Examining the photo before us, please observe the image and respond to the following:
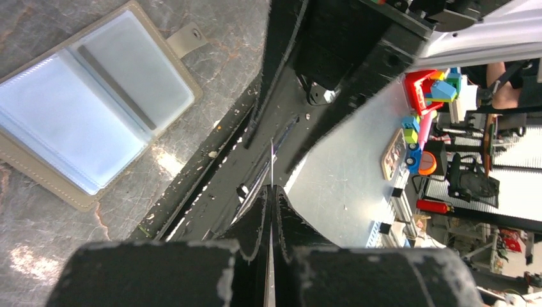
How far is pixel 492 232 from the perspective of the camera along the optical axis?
2828 mm

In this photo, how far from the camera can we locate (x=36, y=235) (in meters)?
0.207

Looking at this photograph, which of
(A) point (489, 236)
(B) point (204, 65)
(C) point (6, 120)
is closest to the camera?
(C) point (6, 120)

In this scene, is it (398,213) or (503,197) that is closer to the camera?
(398,213)

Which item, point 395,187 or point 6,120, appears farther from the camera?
point 395,187

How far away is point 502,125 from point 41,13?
3.392 meters

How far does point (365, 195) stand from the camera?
2.078 ft

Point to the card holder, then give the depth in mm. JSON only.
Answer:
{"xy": [83, 109], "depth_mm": 215}

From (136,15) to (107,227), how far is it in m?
0.191

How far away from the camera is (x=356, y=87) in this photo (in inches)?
6.38

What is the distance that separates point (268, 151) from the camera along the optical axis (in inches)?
15.25

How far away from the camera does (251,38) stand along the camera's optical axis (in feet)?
1.149

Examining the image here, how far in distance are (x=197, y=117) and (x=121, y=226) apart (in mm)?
130

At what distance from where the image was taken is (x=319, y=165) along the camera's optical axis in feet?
1.580

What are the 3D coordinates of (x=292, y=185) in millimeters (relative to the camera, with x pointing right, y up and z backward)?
(26, -48, -431)

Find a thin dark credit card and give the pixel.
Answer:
(271, 163)

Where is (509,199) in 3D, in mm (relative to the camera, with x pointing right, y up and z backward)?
(2159, -415, -2527)

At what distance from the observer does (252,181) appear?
0.369 metres

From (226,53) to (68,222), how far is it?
9.03 inches
